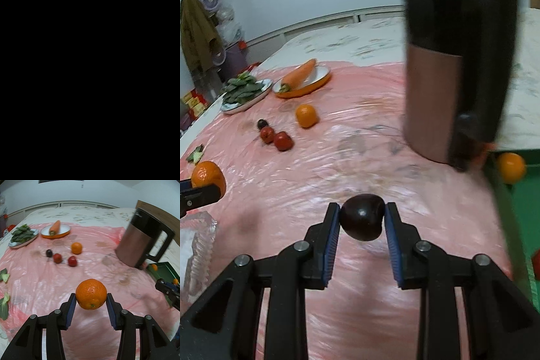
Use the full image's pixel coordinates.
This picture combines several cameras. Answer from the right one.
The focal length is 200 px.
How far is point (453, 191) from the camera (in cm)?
21.6
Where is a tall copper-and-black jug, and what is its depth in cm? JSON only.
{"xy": [435, 75], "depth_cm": 19.6}
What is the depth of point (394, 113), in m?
0.35
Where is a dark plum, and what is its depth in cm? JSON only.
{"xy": [362, 221], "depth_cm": 10.5}
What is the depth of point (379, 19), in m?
1.14
